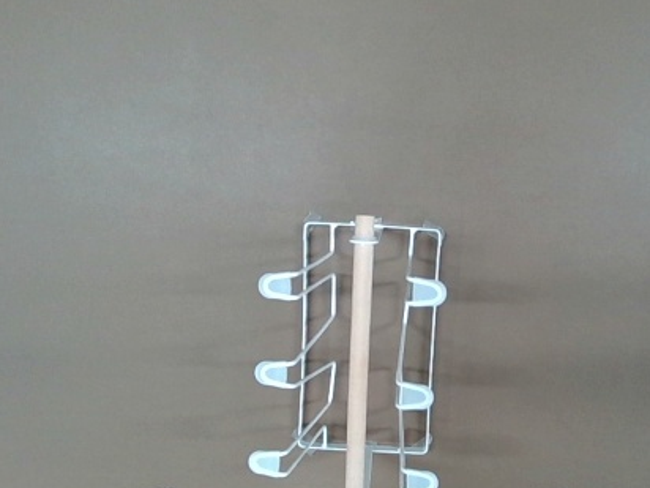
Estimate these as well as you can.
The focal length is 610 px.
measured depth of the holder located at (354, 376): 43.4 cm
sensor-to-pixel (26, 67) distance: 63.4 cm
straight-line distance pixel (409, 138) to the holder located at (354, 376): 26.0 cm
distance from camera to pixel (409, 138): 59.4 cm
